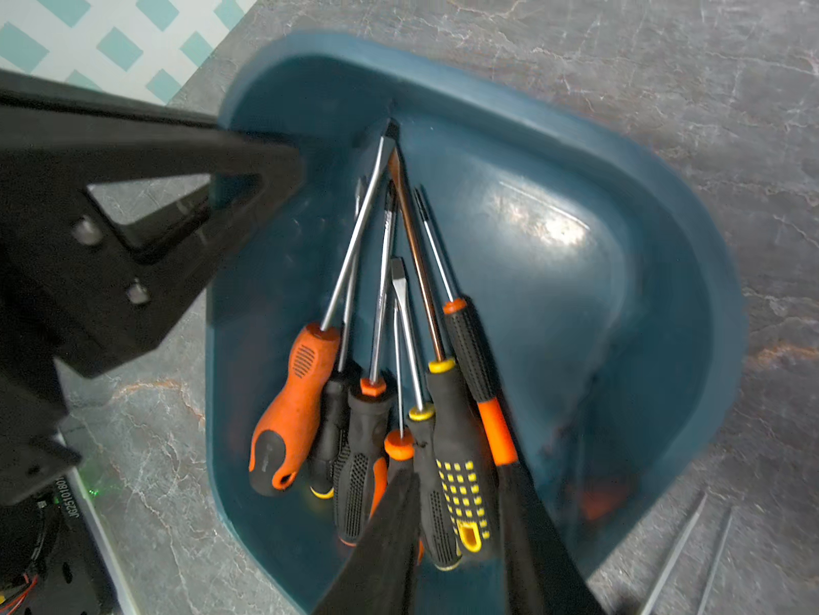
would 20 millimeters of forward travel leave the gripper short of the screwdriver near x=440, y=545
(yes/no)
yes
